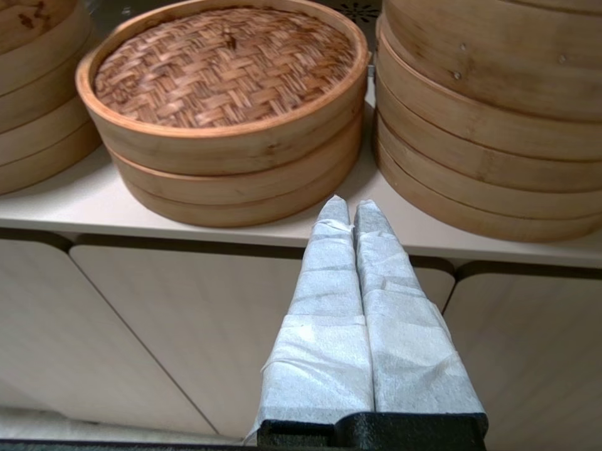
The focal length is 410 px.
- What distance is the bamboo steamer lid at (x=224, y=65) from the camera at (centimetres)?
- 37.7 cm
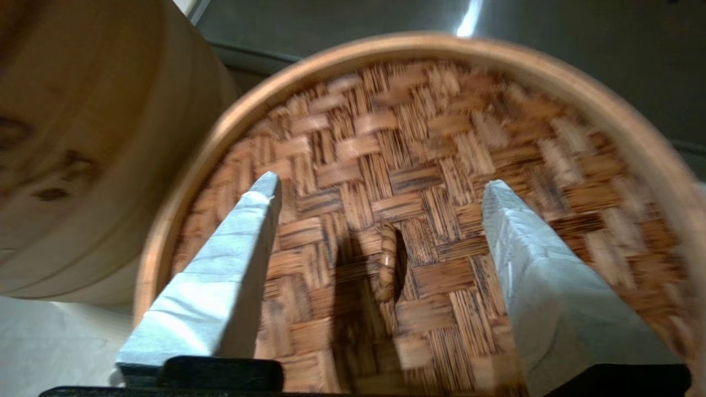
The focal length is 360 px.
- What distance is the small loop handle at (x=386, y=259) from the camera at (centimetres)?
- 16.2 cm
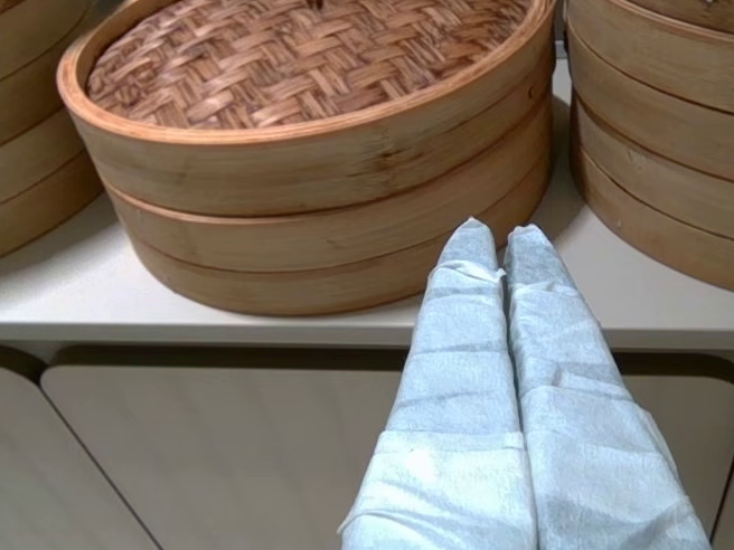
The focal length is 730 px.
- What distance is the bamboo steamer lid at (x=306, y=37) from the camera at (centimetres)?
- 38.9 cm
